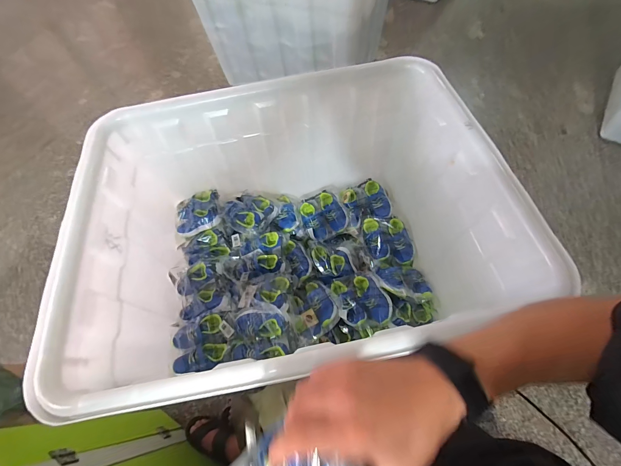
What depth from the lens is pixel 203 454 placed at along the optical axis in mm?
857

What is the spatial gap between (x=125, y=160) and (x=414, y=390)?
944 mm

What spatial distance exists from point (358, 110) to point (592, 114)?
1.43 m

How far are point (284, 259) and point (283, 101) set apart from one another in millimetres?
501

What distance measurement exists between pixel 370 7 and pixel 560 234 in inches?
51.76

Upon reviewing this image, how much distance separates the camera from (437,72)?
76.3 centimetres

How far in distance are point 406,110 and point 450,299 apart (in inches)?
22.69

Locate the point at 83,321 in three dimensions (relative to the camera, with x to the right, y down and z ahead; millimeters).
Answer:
(-452, 175, 581)

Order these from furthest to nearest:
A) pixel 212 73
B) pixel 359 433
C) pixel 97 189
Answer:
1. pixel 212 73
2. pixel 97 189
3. pixel 359 433

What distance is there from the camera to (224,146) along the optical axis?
928mm

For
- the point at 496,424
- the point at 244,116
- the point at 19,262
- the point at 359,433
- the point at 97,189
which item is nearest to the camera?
the point at 359,433

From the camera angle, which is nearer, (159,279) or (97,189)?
(97,189)

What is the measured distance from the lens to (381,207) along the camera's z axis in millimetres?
1097

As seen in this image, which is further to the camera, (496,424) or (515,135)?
(515,135)

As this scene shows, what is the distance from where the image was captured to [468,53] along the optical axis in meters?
1.69

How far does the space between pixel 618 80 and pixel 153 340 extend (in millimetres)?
2307

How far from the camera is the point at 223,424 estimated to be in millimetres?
924

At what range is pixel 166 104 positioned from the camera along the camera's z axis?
0.80m

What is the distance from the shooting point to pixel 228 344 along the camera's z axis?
836 millimetres

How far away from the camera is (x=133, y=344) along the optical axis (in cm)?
70.4

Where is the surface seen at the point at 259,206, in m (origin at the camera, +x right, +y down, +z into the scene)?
(-0.190, -0.099, 1.085)

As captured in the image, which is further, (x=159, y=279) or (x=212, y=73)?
(x=212, y=73)

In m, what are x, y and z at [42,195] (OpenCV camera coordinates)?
(-1.499, -0.209, 1.638)
